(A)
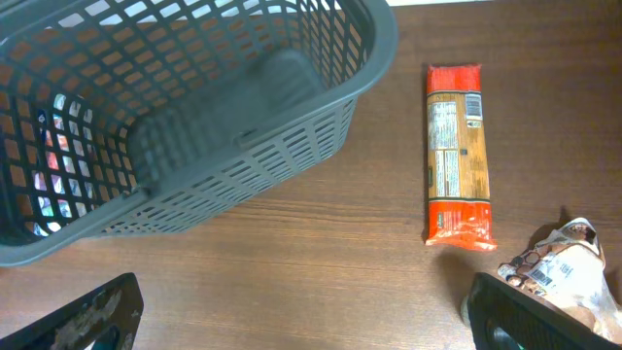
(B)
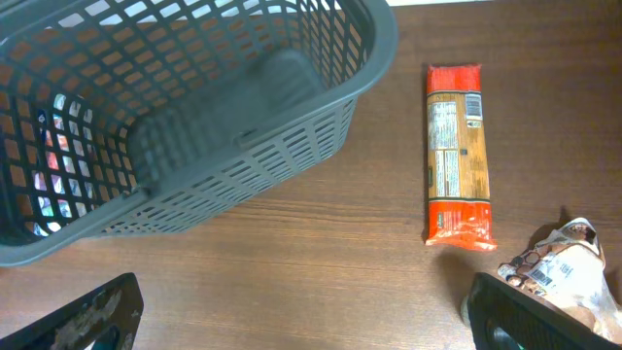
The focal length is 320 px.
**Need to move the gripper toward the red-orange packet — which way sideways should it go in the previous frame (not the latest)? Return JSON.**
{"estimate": "right"}

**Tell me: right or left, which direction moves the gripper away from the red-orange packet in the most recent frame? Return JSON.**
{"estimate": "left"}

